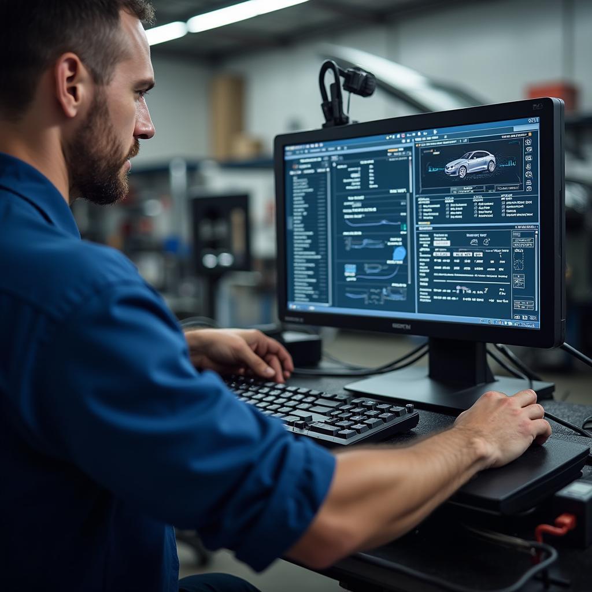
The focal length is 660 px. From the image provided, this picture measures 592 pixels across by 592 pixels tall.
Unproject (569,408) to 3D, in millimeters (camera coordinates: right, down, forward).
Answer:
(408, 168, 991)

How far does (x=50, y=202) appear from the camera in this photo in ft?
2.18

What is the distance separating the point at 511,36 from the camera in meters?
5.75

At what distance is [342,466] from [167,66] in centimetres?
803

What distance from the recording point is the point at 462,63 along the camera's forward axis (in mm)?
6109

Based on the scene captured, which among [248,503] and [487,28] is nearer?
[248,503]

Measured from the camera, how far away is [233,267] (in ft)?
7.13

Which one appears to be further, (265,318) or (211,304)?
(265,318)

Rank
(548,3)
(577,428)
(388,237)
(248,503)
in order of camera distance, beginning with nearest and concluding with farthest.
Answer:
(248,503) → (577,428) → (388,237) → (548,3)

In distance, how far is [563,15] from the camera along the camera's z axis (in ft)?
17.7

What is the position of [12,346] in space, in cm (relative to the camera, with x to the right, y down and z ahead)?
(-22, 4, 52)

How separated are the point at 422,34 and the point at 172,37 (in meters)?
2.36

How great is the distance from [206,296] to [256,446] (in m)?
1.77

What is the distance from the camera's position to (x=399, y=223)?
1.01 meters

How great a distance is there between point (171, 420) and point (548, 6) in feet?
19.6

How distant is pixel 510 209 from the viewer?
89 centimetres

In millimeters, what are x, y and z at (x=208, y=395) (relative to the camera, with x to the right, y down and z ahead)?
(-70, 80, 534)

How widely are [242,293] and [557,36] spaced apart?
11.1 feet

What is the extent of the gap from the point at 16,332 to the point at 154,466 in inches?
5.9

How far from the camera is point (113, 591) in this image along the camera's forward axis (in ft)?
2.06

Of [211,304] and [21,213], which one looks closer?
[21,213]

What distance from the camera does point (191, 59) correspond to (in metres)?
8.11

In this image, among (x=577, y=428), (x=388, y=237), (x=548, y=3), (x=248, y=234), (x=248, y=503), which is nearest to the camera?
(x=248, y=503)
